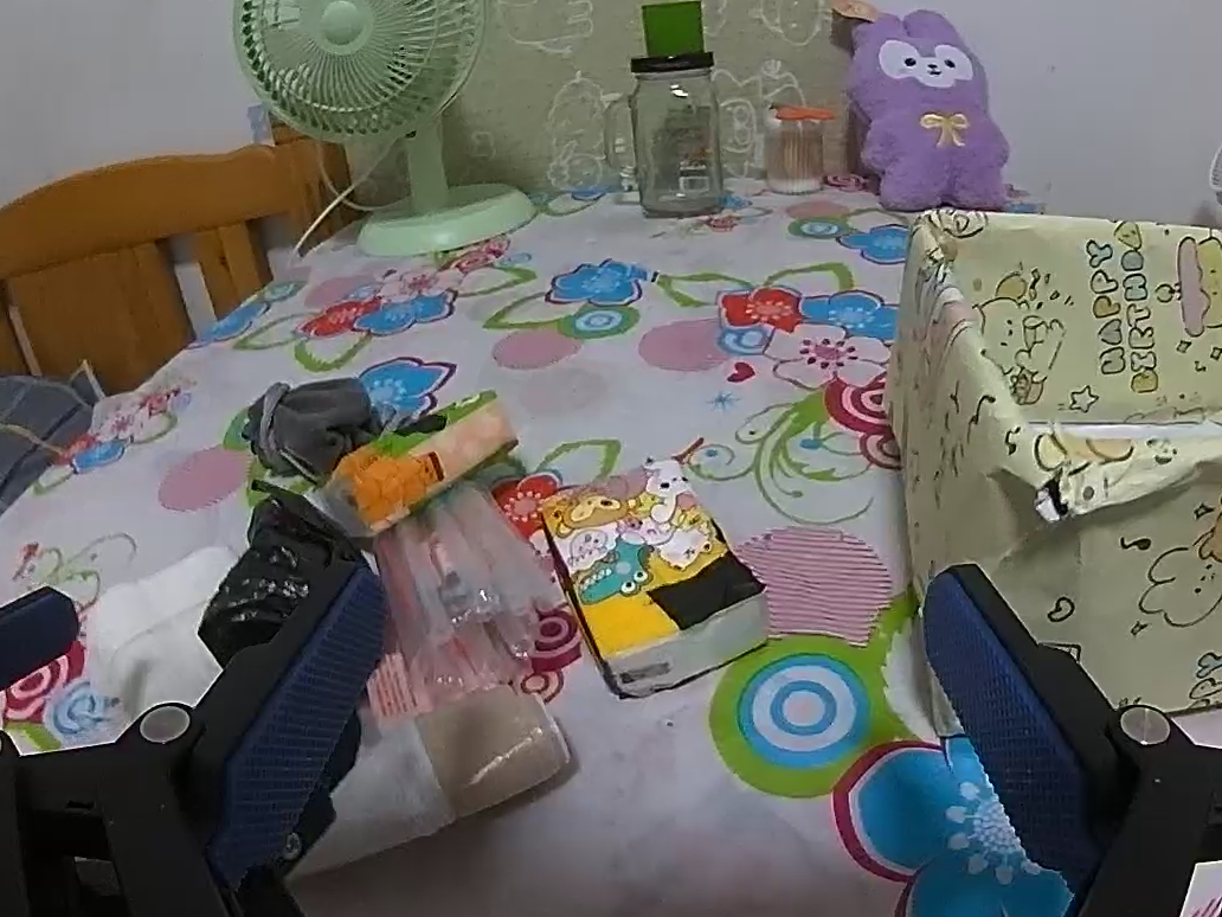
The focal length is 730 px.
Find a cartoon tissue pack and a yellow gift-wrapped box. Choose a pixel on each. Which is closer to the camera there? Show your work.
Cartoon tissue pack: pixel (661, 569), depth ≈ 21.4 cm
Yellow gift-wrapped box: pixel (1206, 510), depth ≈ 11.8 cm
Comparison: 11.8 < 21.4
Answer: yellow gift-wrapped box
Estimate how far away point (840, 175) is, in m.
0.717
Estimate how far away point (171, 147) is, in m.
0.745
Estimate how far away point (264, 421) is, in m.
0.298
